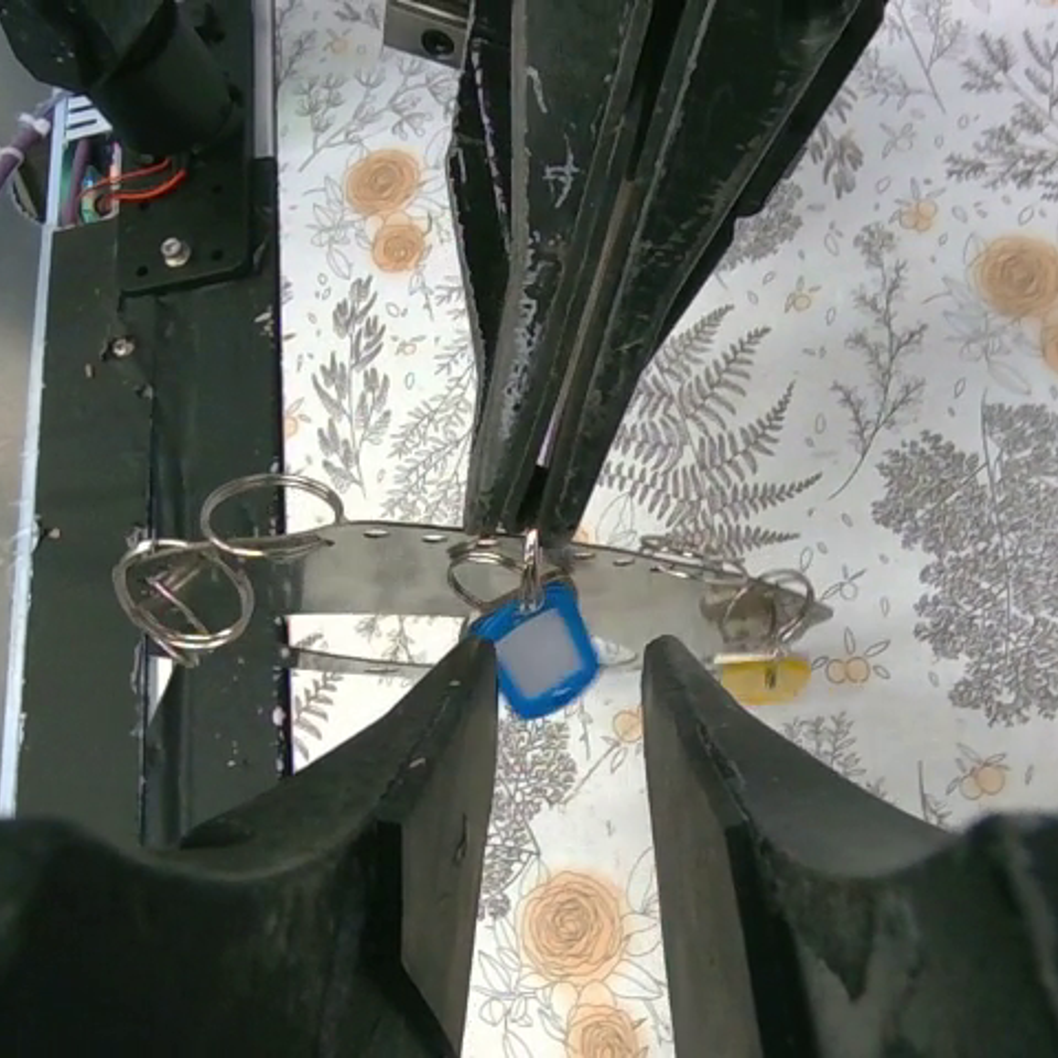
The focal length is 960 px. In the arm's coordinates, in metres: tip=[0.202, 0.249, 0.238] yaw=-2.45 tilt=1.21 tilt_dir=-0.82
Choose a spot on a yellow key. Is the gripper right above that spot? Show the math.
Yellow key: at (761, 682)
Where the gripper would land: (581, 673)
Error right in the picture ~ 0.038 m
Error up in the picture ~ 0.038 m
Picture right, in the arm's axes = (cos(yaw), sin(yaw)) = (cos(-2.45), sin(-2.45)) = (-0.770, -0.638)
Picture up, in the arm's axes = (-sin(yaw), cos(yaw)) = (0.638, -0.770)
Move = error right * picture right + error up * picture up = 0.038 * (-0.770, -0.638) + 0.038 * (0.638, -0.770) = (-0.005, -0.054) m
New position = tip + move = (0.202, 0.249) + (-0.005, -0.054) = (0.197, 0.195) m
Length of the move = sqrt((-0.005)**2 + (-0.054)**2) = 0.054 m
Lined up (within 0.02 m)? 0.054 >= 0.02, so no
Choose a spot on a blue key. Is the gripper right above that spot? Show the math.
Blue key: at (541, 638)
Where the gripper would land: (581, 673)
Error right in the picture ~ -0.006 m
Error up in the picture ~ 0.006 m
Picture right, in the arm's axes = (cos(yaw), sin(yaw)) = (cos(-2.45), sin(-2.45)) = (-0.770, -0.638)
Picture up, in the arm's axes = (-sin(yaw), cos(yaw)) = (0.638, -0.770)
Move = error right * picture right + error up * picture up = -0.006 * (-0.770, -0.638) + 0.006 * (0.638, -0.770) = (0.008, -0.001) m
New position = tip + move = (0.202, 0.249) + (0.008, -0.001) = (0.210, 0.248) m
Length of the move = sqrt(0.008**2 + (-0.001)**2) = 0.008 m
Lined up (within 0.02 m)? 0.008 < 0.02, so yes
